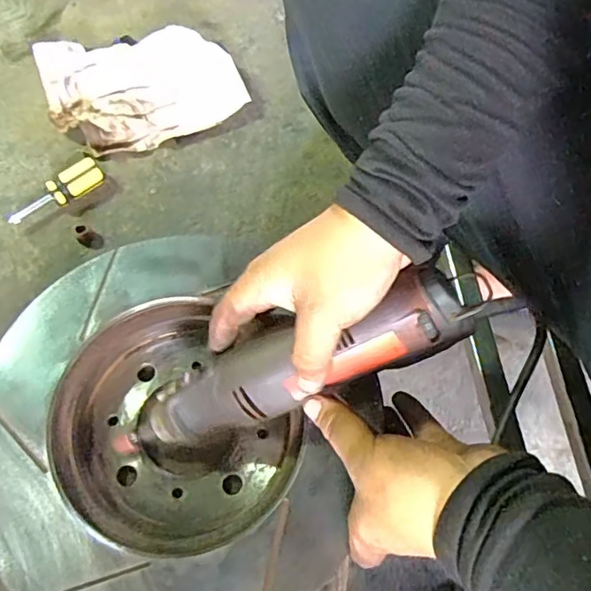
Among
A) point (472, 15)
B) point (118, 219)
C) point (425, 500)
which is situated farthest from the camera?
point (118, 219)

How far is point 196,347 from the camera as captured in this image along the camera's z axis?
0.407 m

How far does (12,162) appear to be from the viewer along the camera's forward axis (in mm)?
471

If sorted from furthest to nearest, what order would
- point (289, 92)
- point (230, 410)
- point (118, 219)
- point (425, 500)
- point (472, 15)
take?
point (289, 92)
point (118, 219)
point (230, 410)
point (472, 15)
point (425, 500)

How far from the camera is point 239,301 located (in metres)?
0.309

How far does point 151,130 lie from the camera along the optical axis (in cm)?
48.2

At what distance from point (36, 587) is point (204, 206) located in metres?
0.288

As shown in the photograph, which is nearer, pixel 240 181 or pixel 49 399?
pixel 49 399

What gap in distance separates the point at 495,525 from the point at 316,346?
11.4 cm

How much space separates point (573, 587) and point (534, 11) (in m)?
0.240

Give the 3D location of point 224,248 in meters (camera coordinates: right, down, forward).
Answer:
(-0.051, -0.034, 0.396)

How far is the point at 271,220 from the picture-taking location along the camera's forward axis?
0.454 metres

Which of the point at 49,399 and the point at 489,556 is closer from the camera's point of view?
the point at 489,556

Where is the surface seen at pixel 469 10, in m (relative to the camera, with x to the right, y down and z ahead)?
(0.084, -0.138, 0.268)

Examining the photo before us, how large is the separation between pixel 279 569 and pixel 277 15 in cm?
48.7

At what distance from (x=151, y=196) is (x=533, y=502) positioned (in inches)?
14.33

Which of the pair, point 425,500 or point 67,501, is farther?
point 67,501

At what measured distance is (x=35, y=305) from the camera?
374 millimetres

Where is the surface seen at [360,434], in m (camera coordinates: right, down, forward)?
(0.032, 0.070, 0.277)

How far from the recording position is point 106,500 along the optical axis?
1.167 feet

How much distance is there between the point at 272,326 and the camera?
325mm

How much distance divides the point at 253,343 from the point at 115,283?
0.381 ft

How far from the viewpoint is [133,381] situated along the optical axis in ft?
1.308
